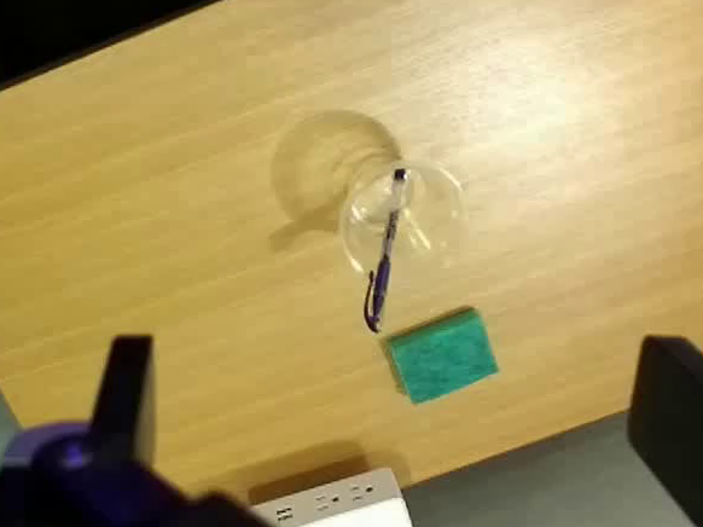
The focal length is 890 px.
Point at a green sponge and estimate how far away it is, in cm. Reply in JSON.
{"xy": [440, 354], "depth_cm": 76.4}
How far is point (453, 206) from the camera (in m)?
0.72
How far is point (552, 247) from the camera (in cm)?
74.9
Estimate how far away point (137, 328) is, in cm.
74.4
